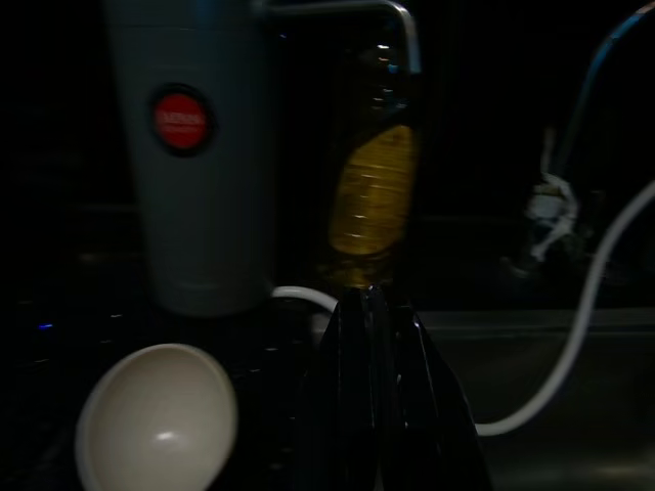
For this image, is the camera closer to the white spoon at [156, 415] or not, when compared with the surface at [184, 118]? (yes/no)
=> yes
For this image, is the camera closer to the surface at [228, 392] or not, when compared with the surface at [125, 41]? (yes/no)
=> yes
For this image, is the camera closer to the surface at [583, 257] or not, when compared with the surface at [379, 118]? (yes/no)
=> no
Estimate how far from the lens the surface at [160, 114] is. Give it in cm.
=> ~26.5 cm
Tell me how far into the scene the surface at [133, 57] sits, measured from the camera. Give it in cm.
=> ~25.8 cm
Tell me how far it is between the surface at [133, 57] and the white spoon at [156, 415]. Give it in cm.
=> ~21.1 cm
